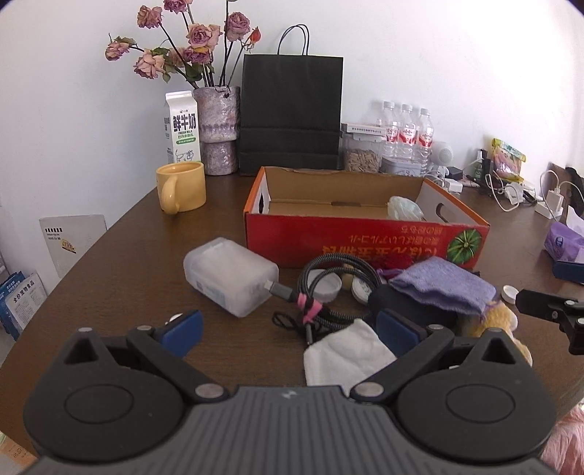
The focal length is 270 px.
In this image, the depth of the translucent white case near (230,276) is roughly twenty-five centimetres.
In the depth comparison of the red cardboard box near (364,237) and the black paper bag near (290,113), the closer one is the red cardboard box.
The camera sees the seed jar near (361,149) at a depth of sixty-seven centimetres.
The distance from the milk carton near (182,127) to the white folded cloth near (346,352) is sixty centimetres.
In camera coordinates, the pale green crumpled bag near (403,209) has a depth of thirty-seven centimetres.
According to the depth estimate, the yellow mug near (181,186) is forty-five centimetres from the camera.
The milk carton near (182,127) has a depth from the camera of fifty-seven centimetres.
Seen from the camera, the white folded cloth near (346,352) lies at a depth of twenty centimetres.
